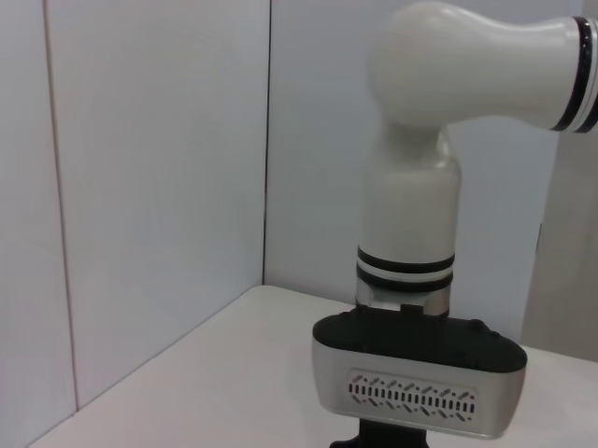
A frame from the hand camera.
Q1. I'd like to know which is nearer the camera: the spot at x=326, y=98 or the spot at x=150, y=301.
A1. The spot at x=150, y=301 is in front.

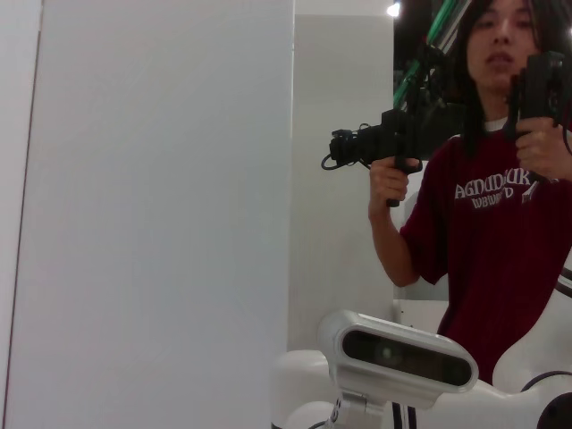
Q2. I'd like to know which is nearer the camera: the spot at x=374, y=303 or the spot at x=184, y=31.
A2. The spot at x=184, y=31 is in front.

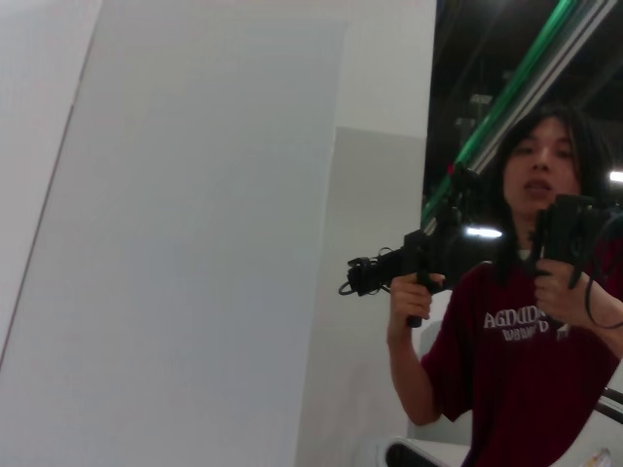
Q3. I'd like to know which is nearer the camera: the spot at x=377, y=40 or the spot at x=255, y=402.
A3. The spot at x=255, y=402 is in front.

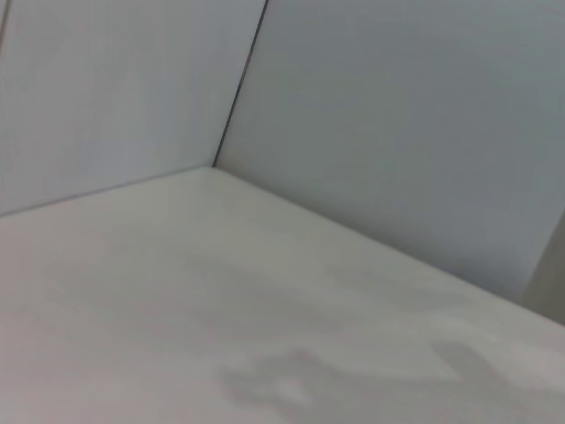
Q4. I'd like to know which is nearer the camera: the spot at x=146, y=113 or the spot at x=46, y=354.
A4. The spot at x=46, y=354 is in front.

